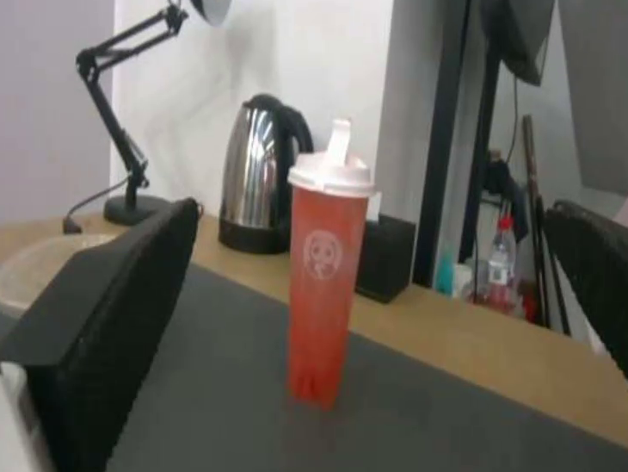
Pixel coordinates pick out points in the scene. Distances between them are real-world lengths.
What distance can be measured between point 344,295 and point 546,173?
8.653ft

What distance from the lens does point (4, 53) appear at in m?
1.071

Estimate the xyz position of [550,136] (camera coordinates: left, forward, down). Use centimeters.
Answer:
(-150.2, 254.5, -47.2)

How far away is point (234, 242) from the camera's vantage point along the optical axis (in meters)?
0.859

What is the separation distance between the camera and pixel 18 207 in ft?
3.812

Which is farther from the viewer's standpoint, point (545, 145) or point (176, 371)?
point (545, 145)

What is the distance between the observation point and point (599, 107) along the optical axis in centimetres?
156.0

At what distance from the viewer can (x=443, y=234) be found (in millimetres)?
1150

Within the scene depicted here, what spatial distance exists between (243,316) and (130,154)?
507 mm

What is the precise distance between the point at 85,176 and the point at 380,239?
961 millimetres

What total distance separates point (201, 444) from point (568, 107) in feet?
9.159

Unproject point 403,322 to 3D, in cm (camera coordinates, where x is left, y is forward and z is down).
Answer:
(-14.4, 66.4, 10.3)

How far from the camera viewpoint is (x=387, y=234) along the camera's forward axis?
0.715m

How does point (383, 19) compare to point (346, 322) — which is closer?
point (346, 322)

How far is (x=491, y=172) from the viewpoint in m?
1.749

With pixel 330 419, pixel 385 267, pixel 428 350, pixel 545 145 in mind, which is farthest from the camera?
pixel 545 145

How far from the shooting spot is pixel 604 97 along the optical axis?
4.949 ft

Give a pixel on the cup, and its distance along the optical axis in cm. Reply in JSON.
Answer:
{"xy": [323, 290], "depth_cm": 41.3}
